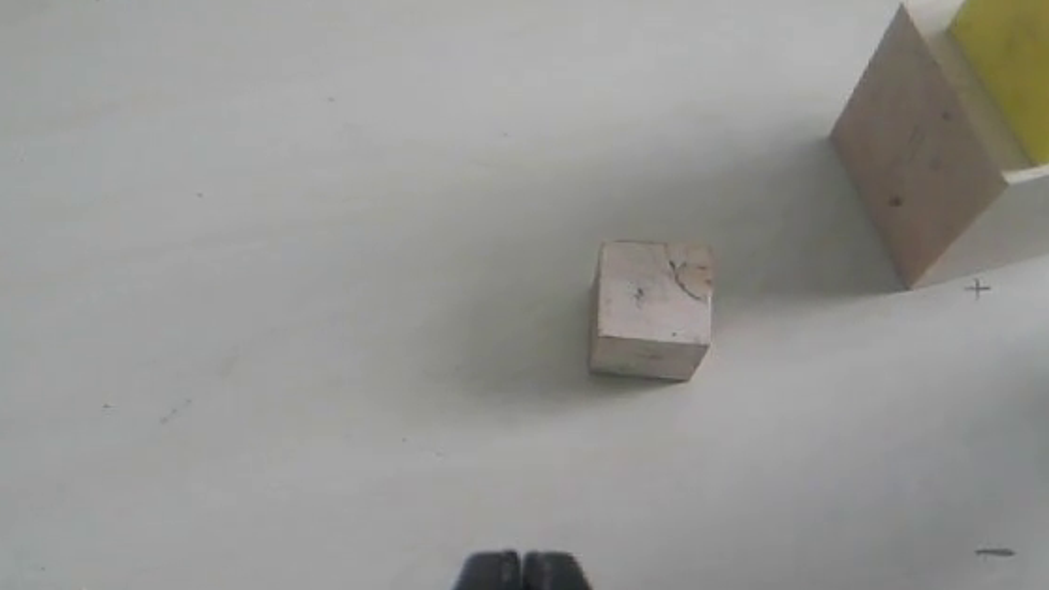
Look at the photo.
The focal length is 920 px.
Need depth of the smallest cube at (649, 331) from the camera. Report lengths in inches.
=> 12.7 inches.
